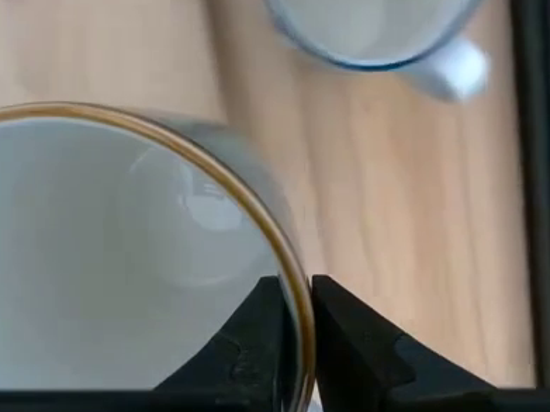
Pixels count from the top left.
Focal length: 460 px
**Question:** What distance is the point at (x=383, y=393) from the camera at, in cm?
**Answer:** 6.1 centimeters

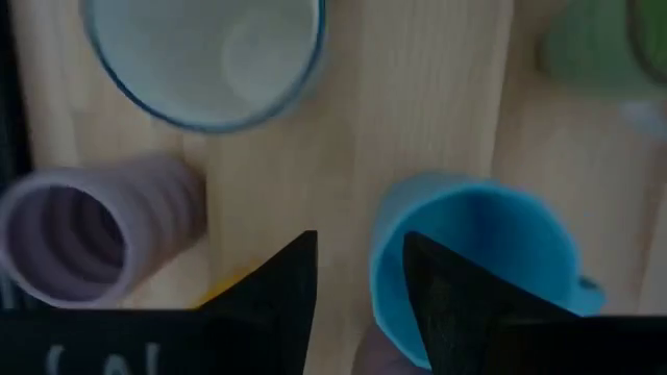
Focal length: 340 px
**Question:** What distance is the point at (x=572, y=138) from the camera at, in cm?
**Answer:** 25.9 centimeters

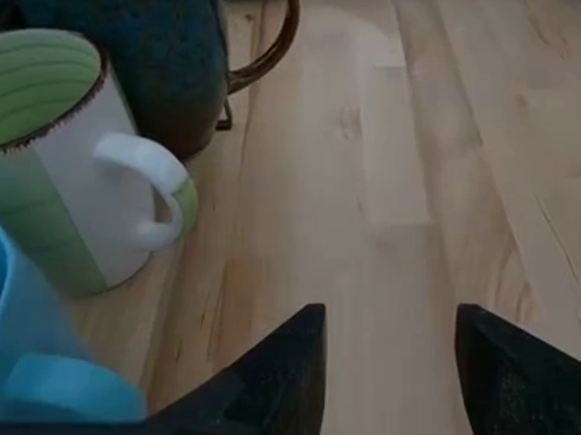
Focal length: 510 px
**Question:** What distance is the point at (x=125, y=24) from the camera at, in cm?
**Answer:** 25.6 centimeters

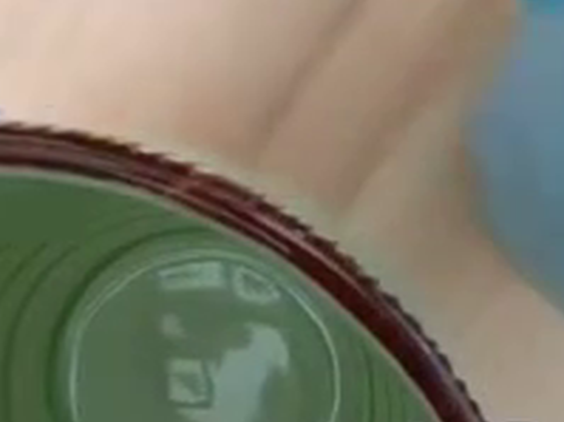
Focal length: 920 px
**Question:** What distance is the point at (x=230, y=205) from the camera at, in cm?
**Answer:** 7.4 centimeters

